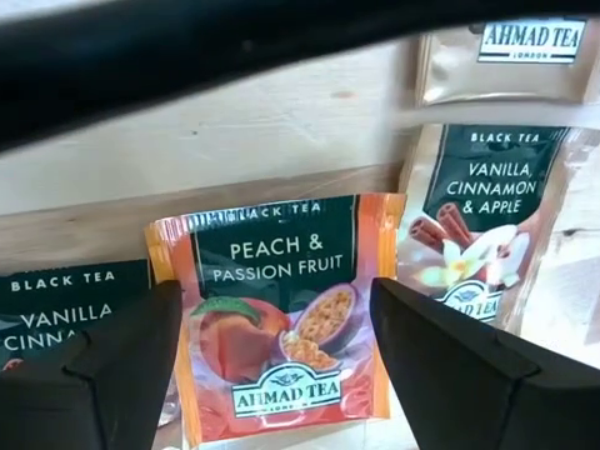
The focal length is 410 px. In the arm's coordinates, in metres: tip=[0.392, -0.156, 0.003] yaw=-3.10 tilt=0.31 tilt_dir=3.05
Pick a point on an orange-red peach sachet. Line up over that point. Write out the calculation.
Orange-red peach sachet: at (275, 311)
Going straight down, the gripper lands at: (278, 298)
Offset right in the picture: about -0.001 m
Offset up in the picture: about -0.004 m
Picture right, in the arm's axes = (cos(yaw), sin(yaw)) = (cos(-3.10), sin(-3.10)) = (-0.999, -0.042)
Picture up, in the arm's axes = (-sin(yaw), cos(yaw)) = (0.042, -0.999)
Move = offset right * picture right + offset up * picture up = -0.001 * (-0.999, -0.042) + (-0.004) * (0.042, -0.999) = (0.001, 0.004) m
Target = tip + move = (0.392, -0.156) + (0.001, 0.004) = (0.393, -0.152) m
Distance to move = sqrt(0.001^2 + 0.004^2) = 0.004 m
Lined up before the move (within 0.02 m)? 0.004 < 0.02, so yes
